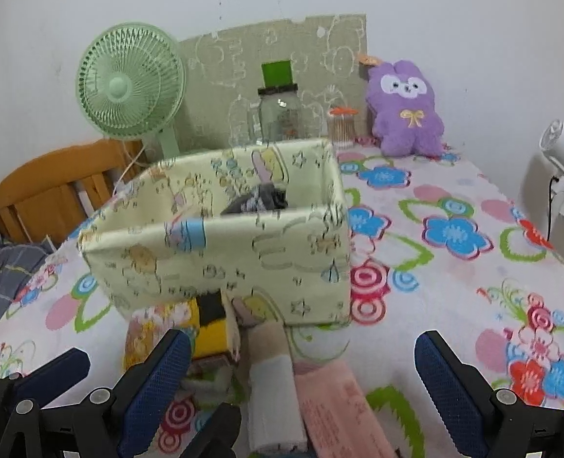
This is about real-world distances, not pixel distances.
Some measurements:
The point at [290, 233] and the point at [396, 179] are 30.8 centimeters apart.
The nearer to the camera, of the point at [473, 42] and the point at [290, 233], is the point at [290, 233].
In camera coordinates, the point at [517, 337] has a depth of 16.4 centimeters.
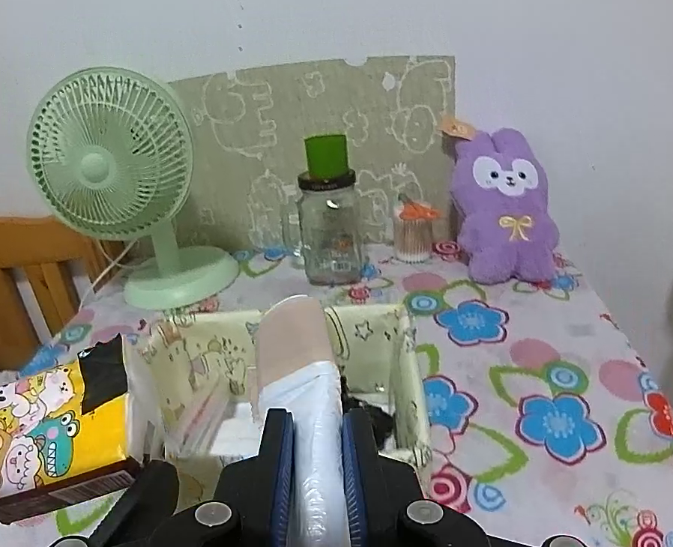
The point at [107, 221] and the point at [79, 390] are 42.4 centimeters apart.
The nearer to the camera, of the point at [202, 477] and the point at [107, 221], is the point at [202, 477].
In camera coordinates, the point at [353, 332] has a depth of 35.4 centimeters.
